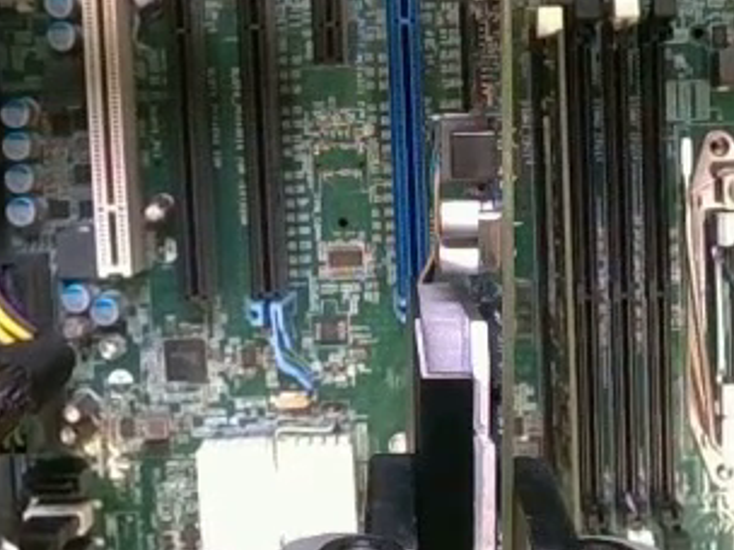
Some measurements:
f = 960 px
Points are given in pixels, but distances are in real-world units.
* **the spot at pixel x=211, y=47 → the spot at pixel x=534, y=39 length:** 9.0 centimeters
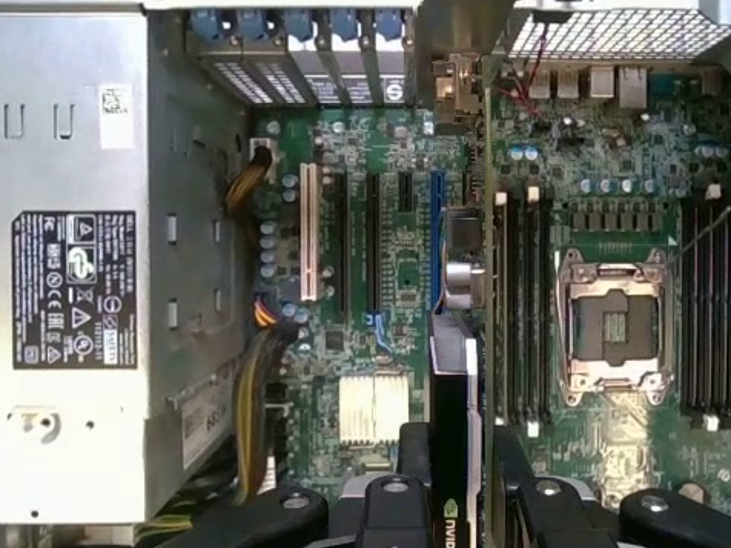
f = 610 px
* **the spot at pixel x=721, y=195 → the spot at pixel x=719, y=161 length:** 2.3 centimeters
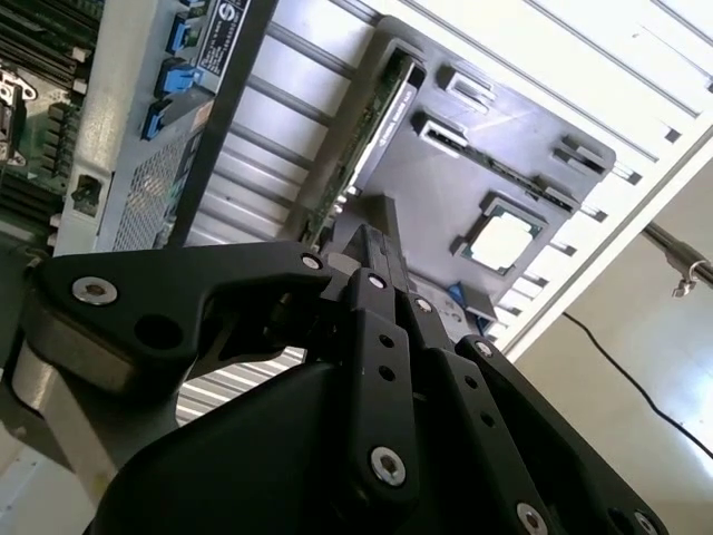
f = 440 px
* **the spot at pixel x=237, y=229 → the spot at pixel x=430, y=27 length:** 22.5 centimeters
